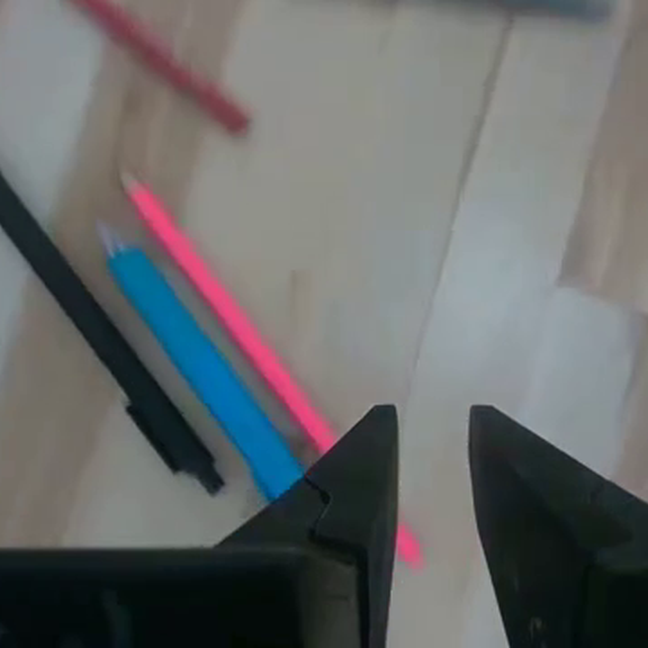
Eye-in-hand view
If the black pen @ (71, 308) were pushed to the right in the image, would it end up nearer the photo's centre?
A: no
B: yes
B
If the arm must stay on the far side of the pink pencil @ (251, 342) from the black pen @ (71, 308), which side of the pink pencil @ (251, 342) should it be on, right or left?
A: right
B: left
A
After a vertical cut through the gripper's center, which piece, right or left, should I keep to get rid of the blue pen @ (200, 375)?
A: left
B: right
B
Suppose the picture is shown in a mirror. Does the blue pen @ (200, 375) then appear on the right?
A: yes
B: no
A
